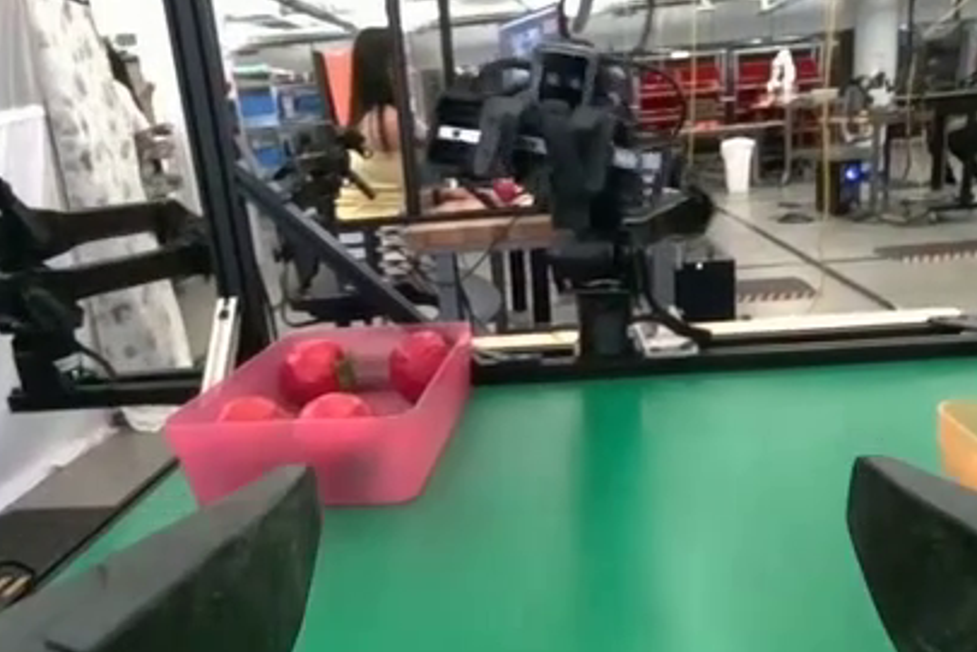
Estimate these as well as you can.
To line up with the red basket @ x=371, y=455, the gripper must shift left.
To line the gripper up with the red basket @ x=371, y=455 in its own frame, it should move 9.6 cm to the left and 19.1 cm down.
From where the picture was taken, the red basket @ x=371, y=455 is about 54.2 cm away.
